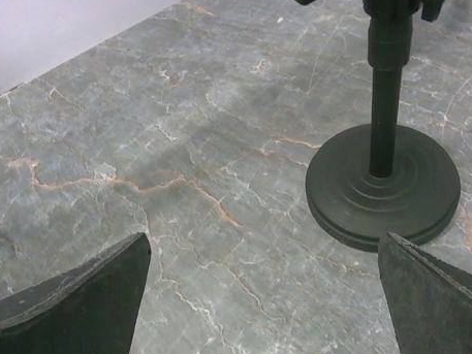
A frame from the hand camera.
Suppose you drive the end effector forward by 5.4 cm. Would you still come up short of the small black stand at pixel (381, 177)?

yes

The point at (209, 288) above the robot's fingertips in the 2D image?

No.

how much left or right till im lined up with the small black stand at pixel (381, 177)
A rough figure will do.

Roughly 8 cm right.

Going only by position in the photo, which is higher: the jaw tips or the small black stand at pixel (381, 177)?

In the photo, the small black stand at pixel (381, 177) appears higher than the jaw tips.

